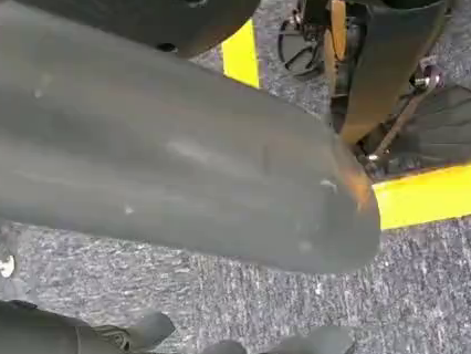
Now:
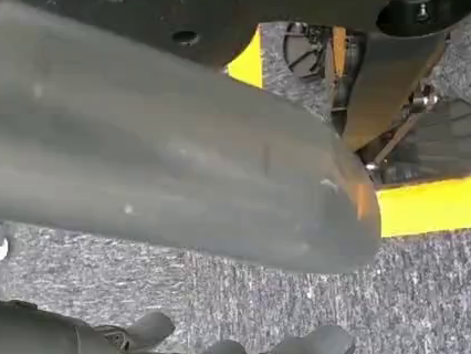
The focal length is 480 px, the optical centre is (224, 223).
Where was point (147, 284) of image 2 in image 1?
[153, 291]
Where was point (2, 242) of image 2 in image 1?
[8, 259]
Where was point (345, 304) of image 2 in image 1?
[355, 298]
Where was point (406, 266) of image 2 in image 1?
[414, 255]
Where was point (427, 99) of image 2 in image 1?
[428, 79]
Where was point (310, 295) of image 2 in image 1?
[318, 292]
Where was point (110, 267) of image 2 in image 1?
[114, 276]
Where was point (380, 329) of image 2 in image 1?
[392, 321]
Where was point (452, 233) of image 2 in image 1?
[459, 220]
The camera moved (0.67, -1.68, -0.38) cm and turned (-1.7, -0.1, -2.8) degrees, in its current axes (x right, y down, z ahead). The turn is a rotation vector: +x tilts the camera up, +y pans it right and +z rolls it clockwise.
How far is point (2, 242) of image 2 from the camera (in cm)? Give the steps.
In image 1: (8, 259)
Lens distortion: small
With the camera's turn undone = (8, 259) rotated by (1.7, 0.1, 2.8) degrees = (8, 234)
Parallax in y = 234 - 242 = -8 px, too small to triangulate
Estimated depth ~ 91.0 cm
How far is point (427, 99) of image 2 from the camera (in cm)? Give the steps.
In image 1: (428, 79)
Lens distortion: small
With the camera's turn undone = (428, 79) rotated by (1.7, 0.1, 2.8) degrees = (438, 74)
Parallax in y = 74 - 99 = -25 px
Pixels from centre = 74 - 223 = -149 px
Depth = (focal length * move down - pixels from centre * move ahead) / parallax = (480 * (-1.68) - (-149) * (-0.38)) / (-25) = (-806.4 - 56.62) / (-25) = -863.02 / (-25) = 34.5 cm
